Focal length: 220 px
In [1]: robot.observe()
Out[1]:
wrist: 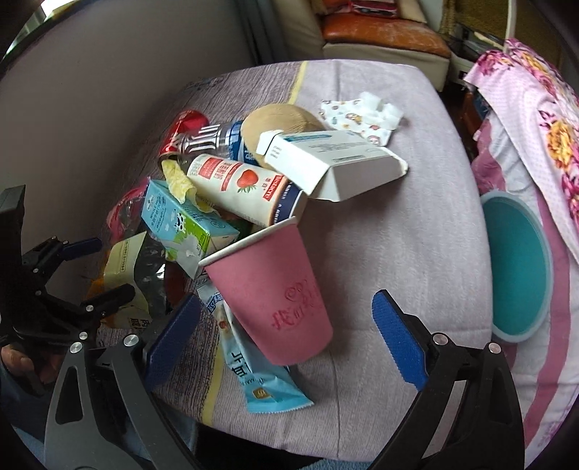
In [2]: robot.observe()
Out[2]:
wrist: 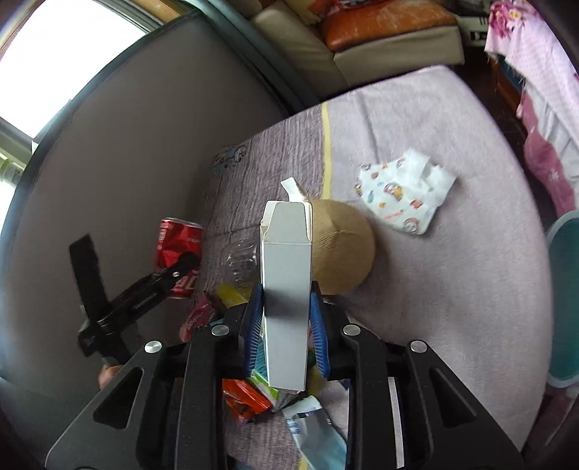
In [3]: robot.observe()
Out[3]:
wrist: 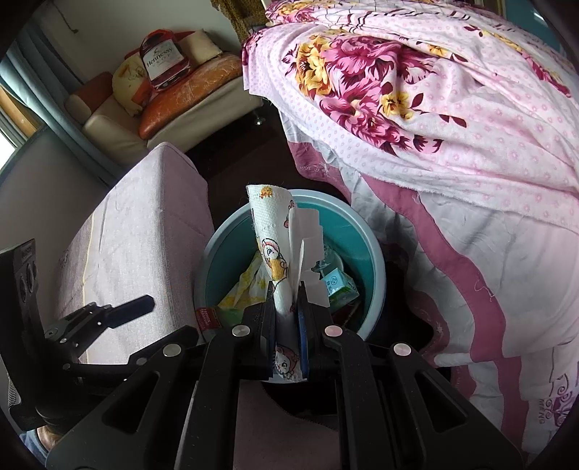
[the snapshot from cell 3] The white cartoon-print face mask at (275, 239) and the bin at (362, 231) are 15.3 cm apart.
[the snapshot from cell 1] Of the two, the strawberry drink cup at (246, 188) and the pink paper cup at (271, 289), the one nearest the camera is the pink paper cup.
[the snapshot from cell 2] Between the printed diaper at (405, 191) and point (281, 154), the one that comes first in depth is the printed diaper at (405, 191).
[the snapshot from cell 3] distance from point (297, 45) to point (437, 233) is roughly 35.8 cm
